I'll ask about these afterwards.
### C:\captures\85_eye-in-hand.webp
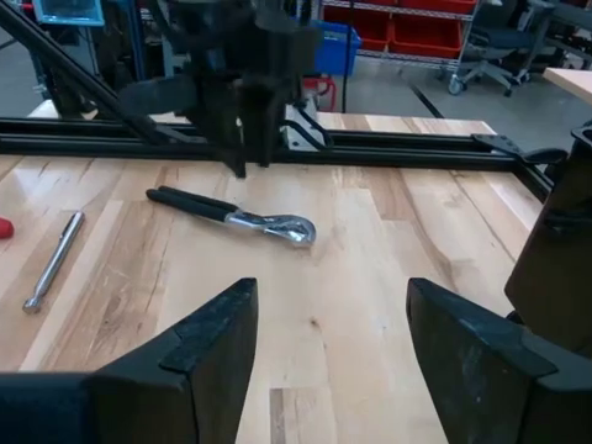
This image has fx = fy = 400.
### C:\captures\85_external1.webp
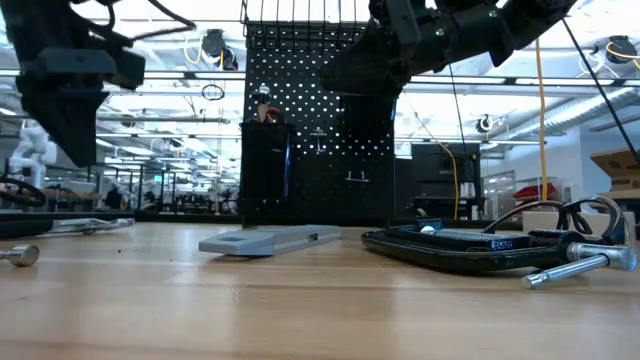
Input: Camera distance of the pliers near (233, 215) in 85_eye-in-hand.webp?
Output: The camera is 16.6 inches from the pliers near (233, 215) in 85_eye-in-hand.webp.
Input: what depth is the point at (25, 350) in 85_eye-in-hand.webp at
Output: Approximately 11.5 inches.
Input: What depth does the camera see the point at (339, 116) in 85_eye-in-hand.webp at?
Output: 26.9 inches or so.
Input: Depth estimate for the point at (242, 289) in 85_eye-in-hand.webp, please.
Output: I'd say 3.7 inches.
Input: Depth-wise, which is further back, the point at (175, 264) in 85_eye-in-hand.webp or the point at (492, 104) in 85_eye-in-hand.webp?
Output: The point at (492, 104) in 85_eye-in-hand.webp is further.
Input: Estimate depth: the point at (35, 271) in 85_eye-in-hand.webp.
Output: It's about 14.0 inches away.
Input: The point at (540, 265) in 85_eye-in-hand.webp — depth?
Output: Maybe 10.5 inches.
